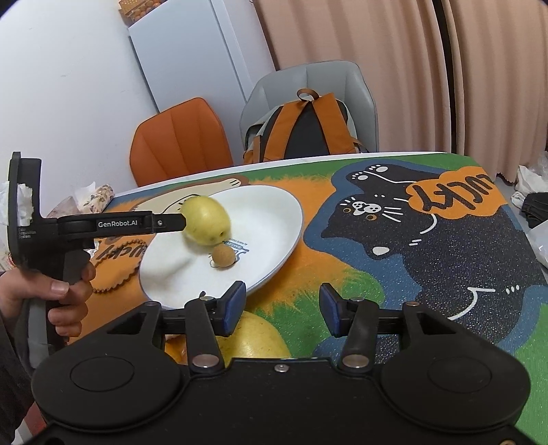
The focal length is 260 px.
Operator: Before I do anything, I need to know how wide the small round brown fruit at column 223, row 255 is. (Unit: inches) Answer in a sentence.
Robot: Side to side, the width of the small round brown fruit at column 223, row 255 is about 1.1 in.
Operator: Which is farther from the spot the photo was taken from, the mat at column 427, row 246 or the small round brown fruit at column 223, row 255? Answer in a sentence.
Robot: Of the mat at column 427, row 246 and the small round brown fruit at column 223, row 255, the more distant from the viewpoint is the small round brown fruit.
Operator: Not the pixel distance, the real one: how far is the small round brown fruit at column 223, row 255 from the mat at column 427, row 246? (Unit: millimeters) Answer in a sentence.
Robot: From the small round brown fruit at column 223, row 255 to the mat at column 427, row 246 it is 220 mm.
